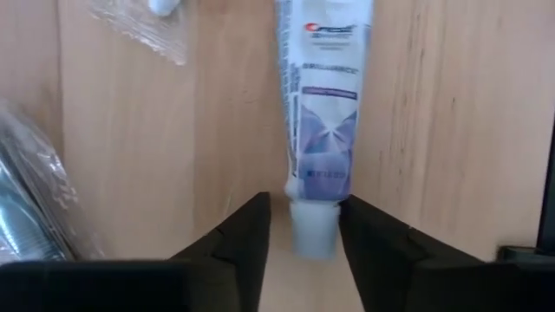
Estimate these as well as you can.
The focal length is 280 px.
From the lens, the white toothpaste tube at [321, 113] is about 82 millimetres away.
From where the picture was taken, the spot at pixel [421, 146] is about 114 millimetres away.
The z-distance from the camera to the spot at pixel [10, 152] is 95 millimetres.
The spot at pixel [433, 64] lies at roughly 110 millimetres from the camera.
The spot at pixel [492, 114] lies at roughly 115 millimetres from the camera.
